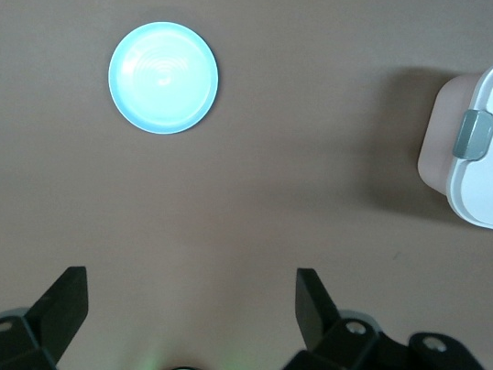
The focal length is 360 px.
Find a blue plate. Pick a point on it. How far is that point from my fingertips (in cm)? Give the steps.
Where the fingertips would meet: at (191, 288), depth ≈ 16.4 cm
Blue plate: at (162, 68), depth ≈ 60.6 cm
Ahead = object depth - fingertip depth = 60.6 - 16.4 = 44.2 cm
Right of the fingertips ≈ -7.7 cm
Down from the fingertips ≈ -20.9 cm
Distance = sqrt(ahead^2 + right^2 + down^2) = sqrt(44.2^2 + (-7.7)^2 + (-20.9)^2) = 49.5 cm
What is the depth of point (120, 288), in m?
0.688
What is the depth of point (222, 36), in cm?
60.1
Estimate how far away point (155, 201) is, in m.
0.655
